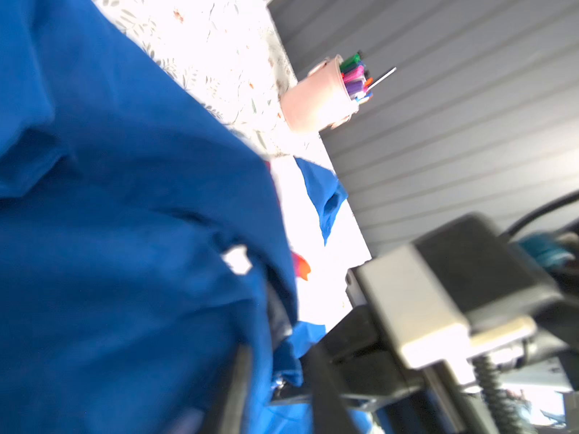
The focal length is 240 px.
> Looking at this photo, what's the depth of pixel (459, 54)? (Unit: inches) Roughly is fine. Digits only.
20
> What depth does the camera see pixel (272, 149) at? (Unit: inches) Roughly is fine. Digits only.
15
> Work out how far pixel (502, 21) is from pixel (272, 149). (Unit: inches) Roughly is fine. Digits only.
19
> Need depth of pixel (439, 167) from the camera. (Unit: inches) Roughly is fine. Digits only.
24
> am i right that pixel (522, 160) is further from camera than pixel (502, 21)
Answer yes or no.
Yes
> Could you estimate how far pixel (491, 109) is from the camera? (Unit: inches) Roughly is fine. Digits only.
21
